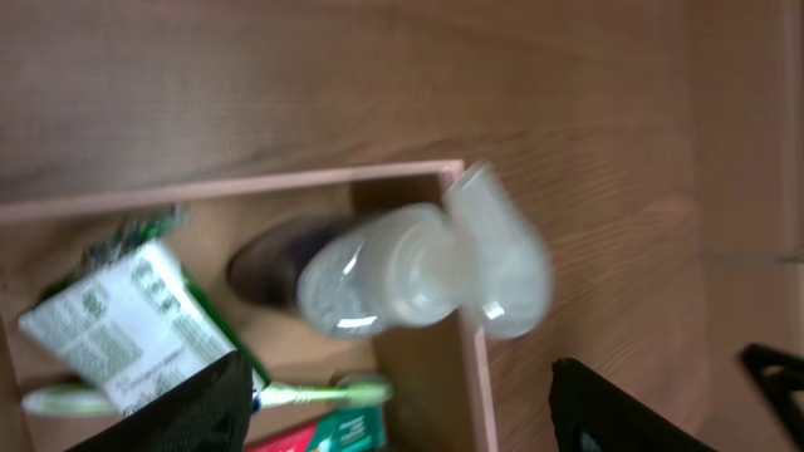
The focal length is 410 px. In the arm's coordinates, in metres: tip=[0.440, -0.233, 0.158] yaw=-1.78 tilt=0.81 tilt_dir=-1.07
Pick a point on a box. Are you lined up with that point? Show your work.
Box: pixel (431, 358)
Where the gripper would land if lowered vertically: (216, 297)
Gap right in the picture: about 0.096 m
Gap up in the picture: about -0.033 m
Picture right, in the arm's axes = (cos(yaw), sin(yaw)) = (cos(-1.78), sin(-1.78)) = (-0.208, -0.978)
Picture up, in the arm's axes = (-sin(yaw), cos(yaw)) = (0.978, -0.208)
Move = gap right * picture right + gap up * picture up = 0.096 * (-0.208, -0.978) + (-0.033) * (0.978, -0.208) = (-0.052, -0.087) m
Target = tip + move = (0.440, -0.233) + (-0.052, -0.087) = (0.388, -0.320) m
Distance to move = sqrt((-0.052)^2 + (-0.087)^2) = 0.101 m
Lined up (within 0.02 m)? 0.101 >= 0.02, so no
